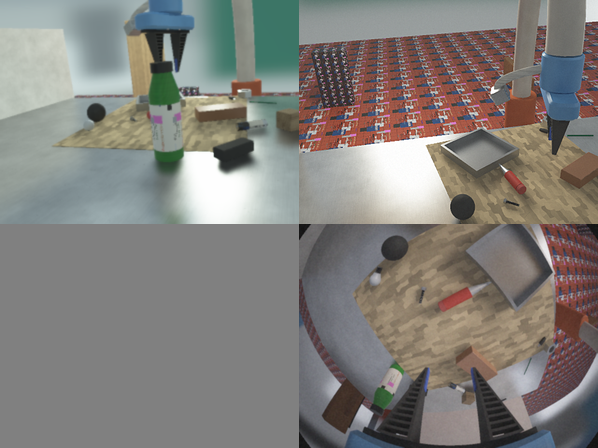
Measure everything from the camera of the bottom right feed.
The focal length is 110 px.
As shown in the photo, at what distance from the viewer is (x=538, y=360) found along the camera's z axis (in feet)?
0.753

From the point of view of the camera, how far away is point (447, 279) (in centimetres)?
15.9

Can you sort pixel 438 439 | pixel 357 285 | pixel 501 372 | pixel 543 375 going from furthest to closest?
1. pixel 543 375
2. pixel 438 439
3. pixel 501 372
4. pixel 357 285

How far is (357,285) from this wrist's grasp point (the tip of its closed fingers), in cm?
25.0

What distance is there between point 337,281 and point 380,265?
156 millimetres

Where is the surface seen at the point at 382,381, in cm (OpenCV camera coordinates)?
(-14.6, 10.2, 20.0)

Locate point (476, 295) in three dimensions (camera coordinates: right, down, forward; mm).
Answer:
(46, -65, 168)

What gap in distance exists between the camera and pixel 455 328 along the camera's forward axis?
0.650ft

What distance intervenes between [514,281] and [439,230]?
15.0 cm

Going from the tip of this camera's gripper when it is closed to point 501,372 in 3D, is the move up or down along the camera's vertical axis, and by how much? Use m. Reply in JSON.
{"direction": "down", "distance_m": 0.055}

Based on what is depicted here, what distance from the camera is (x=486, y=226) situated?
0.353ft

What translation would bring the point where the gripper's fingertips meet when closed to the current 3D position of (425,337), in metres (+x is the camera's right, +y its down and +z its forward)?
(-0.047, -0.034, 0.095)

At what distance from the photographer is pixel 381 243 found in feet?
0.408

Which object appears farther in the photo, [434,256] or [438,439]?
[438,439]

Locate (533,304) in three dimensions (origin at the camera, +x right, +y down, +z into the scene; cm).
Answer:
(16.6, -6.2, 16.3)

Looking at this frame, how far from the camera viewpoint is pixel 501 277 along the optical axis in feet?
0.481

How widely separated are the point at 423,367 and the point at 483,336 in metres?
0.154

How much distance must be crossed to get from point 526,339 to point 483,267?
174 mm

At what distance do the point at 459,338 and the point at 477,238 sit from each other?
18.4 centimetres

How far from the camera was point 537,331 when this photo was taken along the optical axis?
18.8 cm

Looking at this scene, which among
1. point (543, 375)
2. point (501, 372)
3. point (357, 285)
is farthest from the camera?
point (543, 375)

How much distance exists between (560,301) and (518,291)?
4.899 ft

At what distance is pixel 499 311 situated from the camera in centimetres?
17.7

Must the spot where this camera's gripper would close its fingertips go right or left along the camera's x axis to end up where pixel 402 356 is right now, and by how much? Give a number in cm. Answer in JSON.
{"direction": "left", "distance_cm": 10.8}

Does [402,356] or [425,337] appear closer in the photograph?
[425,337]

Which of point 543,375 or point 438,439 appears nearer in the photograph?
point 438,439

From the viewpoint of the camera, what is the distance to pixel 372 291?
0.555ft
